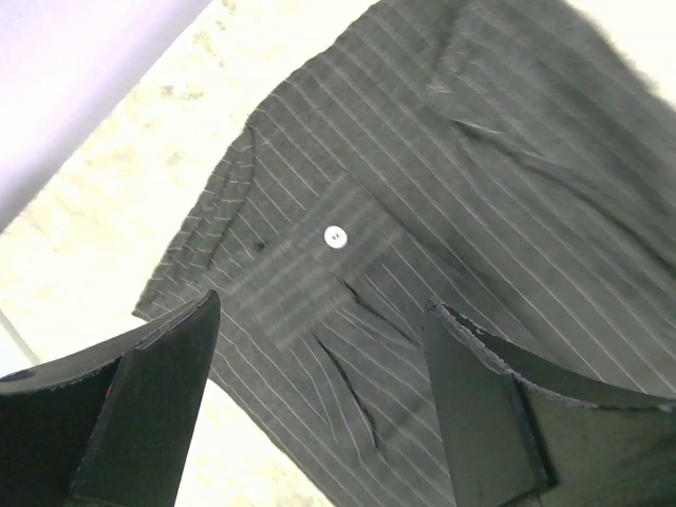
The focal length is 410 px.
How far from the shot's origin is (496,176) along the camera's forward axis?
8.85 inches

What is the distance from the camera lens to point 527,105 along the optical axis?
0.698ft

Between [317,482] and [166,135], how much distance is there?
0.249 metres

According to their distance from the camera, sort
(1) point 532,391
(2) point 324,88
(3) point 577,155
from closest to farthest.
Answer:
(1) point 532,391, (3) point 577,155, (2) point 324,88

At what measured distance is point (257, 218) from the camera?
25.3 centimetres

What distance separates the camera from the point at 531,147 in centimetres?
21.5

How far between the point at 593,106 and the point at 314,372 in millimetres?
209

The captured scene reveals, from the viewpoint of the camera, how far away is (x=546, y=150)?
213mm

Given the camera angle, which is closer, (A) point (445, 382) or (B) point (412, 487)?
(A) point (445, 382)

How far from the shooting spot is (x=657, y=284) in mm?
219

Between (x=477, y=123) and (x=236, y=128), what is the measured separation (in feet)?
0.480

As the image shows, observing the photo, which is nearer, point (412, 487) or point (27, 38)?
point (27, 38)

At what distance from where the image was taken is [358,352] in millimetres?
245

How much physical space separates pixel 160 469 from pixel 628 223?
23.2cm

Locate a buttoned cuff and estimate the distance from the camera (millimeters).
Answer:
(337, 235), 249 millimeters

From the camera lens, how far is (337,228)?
249 millimetres

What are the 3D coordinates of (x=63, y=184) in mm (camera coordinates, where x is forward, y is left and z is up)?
(296, 197, 52)

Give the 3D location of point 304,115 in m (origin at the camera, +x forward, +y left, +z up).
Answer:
(0.237, 0.018, 0.081)
